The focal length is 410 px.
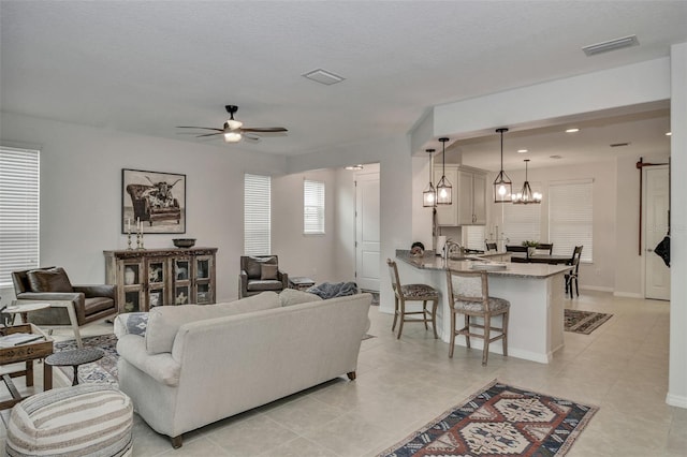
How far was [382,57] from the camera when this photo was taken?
337 centimetres

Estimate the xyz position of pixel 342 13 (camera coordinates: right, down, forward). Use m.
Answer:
(0.00, -1.39, 2.66)

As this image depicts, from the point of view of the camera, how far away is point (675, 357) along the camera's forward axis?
3.18 m

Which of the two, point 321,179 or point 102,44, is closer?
point 102,44

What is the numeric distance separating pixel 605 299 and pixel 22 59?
9.11 metres

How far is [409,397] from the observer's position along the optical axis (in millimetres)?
3322

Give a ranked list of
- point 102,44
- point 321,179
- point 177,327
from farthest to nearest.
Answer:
point 321,179
point 102,44
point 177,327

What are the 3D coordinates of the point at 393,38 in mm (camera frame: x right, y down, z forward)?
(367, -1401, 3020)

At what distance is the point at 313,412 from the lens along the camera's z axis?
3.07m

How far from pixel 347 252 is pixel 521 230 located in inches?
167

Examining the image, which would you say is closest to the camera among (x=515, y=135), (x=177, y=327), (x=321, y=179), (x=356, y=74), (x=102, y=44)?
(x=177, y=327)

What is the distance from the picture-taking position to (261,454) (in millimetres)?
2496

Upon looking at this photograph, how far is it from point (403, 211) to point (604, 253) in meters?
5.31

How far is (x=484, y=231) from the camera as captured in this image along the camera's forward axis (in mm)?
9898

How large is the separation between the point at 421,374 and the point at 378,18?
302 cm

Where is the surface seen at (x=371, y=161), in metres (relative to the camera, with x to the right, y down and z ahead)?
(0.47, -1.10, 6.74)

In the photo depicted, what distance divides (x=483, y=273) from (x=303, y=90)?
2601mm

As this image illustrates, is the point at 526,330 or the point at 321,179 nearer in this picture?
the point at 526,330

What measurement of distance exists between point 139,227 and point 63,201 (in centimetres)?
99

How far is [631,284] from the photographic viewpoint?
808 centimetres

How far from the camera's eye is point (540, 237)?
9.55m

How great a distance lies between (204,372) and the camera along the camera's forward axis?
258 cm
